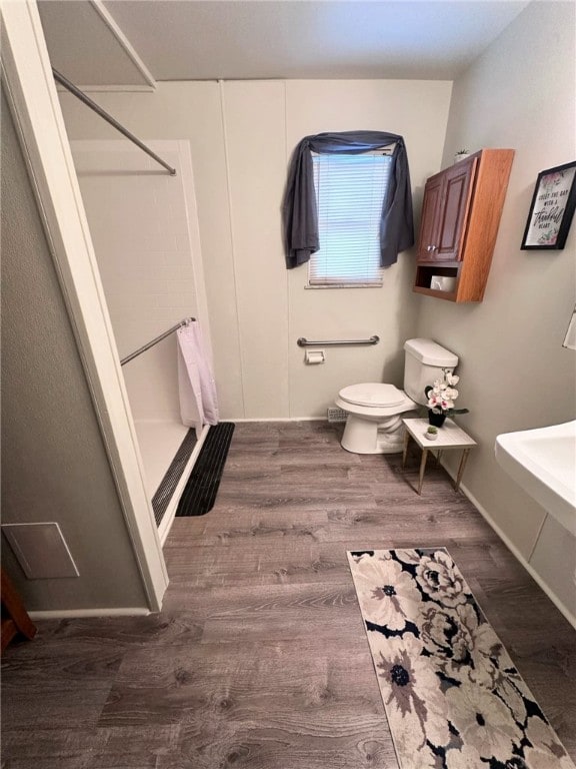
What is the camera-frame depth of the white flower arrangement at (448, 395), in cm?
173.4
